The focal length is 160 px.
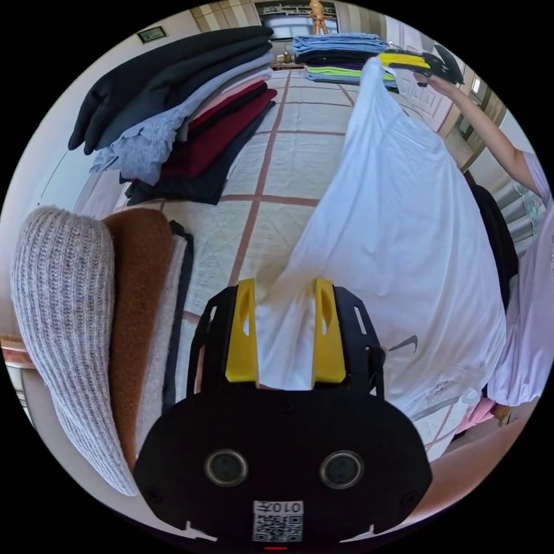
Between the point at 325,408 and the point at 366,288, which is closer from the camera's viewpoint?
the point at 325,408

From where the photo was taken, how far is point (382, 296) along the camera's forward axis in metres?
0.187

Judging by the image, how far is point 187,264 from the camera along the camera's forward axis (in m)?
0.224

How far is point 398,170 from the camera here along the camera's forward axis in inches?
8.20

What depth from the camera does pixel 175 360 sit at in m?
0.202

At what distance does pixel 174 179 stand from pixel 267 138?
21.0cm

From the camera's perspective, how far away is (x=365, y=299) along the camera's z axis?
19.1cm

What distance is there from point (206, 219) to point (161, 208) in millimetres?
139

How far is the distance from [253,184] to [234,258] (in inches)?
5.32

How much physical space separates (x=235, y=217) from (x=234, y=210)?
1.5cm

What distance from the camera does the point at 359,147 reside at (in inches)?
9.00

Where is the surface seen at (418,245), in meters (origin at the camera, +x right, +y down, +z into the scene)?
(0.211, -0.056, 0.186)

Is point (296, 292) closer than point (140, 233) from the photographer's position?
No

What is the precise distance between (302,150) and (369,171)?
0.424 ft

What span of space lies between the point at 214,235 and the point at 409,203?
0.328 m

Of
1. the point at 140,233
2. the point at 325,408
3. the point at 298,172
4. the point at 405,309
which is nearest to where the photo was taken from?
the point at 325,408

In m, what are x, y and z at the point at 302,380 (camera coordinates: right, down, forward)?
(0.031, 0.127, 0.187)

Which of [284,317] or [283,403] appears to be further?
[284,317]

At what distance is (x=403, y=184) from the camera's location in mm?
203

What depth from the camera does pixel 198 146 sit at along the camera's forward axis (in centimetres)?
17.4

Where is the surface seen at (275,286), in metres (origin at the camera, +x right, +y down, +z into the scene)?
(-0.004, 0.006, 0.220)

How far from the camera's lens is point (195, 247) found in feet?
0.797

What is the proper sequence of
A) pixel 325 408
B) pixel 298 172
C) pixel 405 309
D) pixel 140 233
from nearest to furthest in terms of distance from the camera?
pixel 325 408 → pixel 140 233 → pixel 405 309 → pixel 298 172
